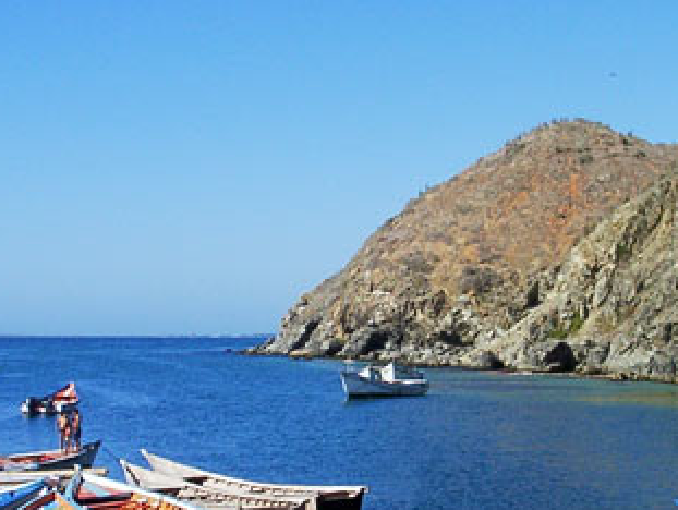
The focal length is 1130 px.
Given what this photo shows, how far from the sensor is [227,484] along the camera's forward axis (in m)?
30.2

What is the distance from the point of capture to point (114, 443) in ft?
169

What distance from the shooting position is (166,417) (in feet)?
214

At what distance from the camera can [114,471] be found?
41.1 m

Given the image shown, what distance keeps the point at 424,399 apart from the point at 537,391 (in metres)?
8.20

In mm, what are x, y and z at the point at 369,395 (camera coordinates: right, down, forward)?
(2102, 9759, 77570)

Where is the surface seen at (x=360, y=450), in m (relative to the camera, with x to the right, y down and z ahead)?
(0.90, 8.16, 46.68)

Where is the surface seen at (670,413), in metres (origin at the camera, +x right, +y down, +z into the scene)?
(17.38, 8.33, 58.71)

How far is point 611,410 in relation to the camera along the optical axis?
6086cm

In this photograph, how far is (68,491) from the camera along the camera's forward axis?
90.2 ft

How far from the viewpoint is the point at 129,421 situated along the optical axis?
63109mm

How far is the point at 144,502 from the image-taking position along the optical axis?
26.8 metres

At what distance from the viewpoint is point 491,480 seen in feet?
120
